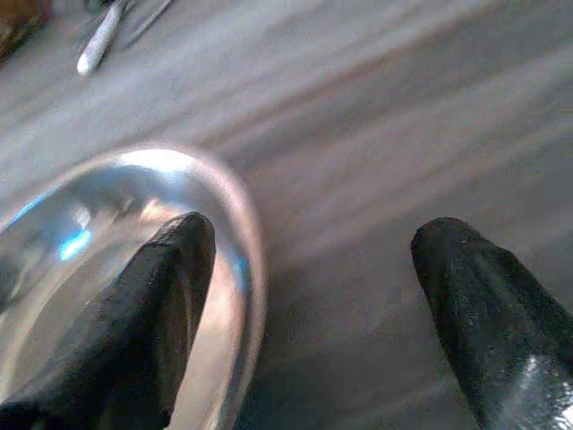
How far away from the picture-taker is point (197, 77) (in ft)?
0.680

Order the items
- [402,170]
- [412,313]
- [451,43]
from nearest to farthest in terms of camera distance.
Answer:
[412,313] < [402,170] < [451,43]

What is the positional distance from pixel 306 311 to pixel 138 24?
27.7 centimetres

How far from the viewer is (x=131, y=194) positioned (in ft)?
0.539

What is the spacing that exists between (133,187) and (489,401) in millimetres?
151

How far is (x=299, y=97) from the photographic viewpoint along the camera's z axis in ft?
0.544

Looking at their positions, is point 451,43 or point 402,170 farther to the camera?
point 451,43

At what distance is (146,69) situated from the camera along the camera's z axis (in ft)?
0.774

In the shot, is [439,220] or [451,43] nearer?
[439,220]

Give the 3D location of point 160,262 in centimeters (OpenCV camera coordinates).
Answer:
(-2.4, 1.0, 7.0)

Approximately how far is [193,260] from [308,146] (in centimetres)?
7.9

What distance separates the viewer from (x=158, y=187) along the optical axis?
16.1 cm

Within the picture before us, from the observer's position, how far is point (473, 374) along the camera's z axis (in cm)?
7.0

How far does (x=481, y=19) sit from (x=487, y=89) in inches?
1.76

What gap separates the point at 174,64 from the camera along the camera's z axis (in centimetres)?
22.7

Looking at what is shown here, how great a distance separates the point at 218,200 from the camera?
0.144 metres

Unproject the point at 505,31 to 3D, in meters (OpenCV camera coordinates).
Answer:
(0.087, -0.072, 0.144)

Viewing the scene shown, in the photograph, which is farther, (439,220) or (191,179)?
(191,179)

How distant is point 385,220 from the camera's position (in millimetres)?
115

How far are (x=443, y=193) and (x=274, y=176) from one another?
6.1 centimetres

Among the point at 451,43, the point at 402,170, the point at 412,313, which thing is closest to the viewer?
the point at 412,313

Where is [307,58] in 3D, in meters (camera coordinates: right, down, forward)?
(0.010, -0.077, 0.181)

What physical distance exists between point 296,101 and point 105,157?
10.5cm
